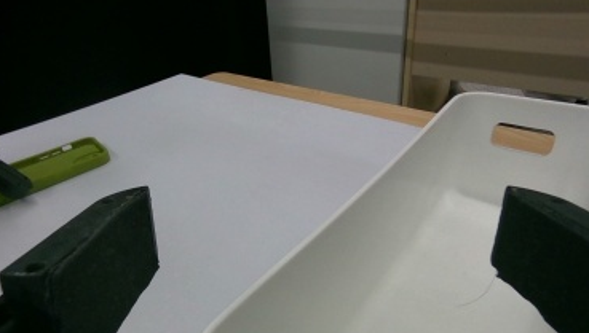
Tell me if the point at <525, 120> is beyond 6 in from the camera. yes
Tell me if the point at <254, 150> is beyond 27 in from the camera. no
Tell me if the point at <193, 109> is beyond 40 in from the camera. no
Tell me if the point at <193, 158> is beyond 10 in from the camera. yes
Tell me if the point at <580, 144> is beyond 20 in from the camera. no
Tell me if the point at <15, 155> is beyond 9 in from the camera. yes
